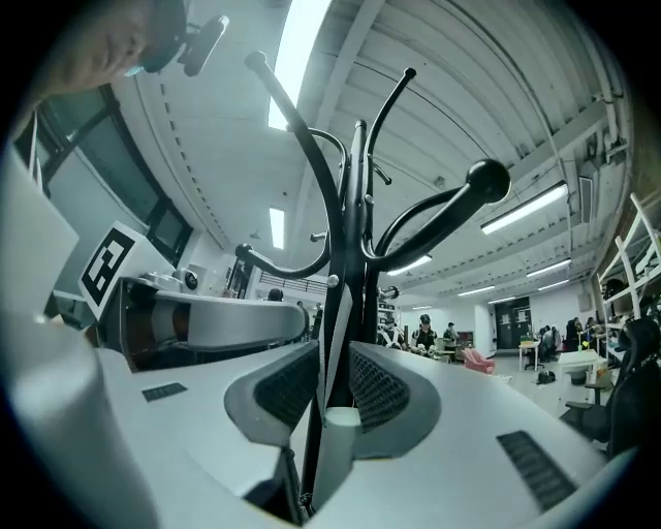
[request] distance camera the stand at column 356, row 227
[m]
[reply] 0.159 meters
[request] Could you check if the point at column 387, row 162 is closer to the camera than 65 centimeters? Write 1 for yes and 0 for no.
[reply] 0
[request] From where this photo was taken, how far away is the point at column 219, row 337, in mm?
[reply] 85 millimeters
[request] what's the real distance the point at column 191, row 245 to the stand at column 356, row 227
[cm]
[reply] 382.4 centimeters
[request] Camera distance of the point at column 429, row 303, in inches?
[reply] 177.5 inches
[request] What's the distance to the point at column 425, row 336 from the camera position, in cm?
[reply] 230.6 centimeters
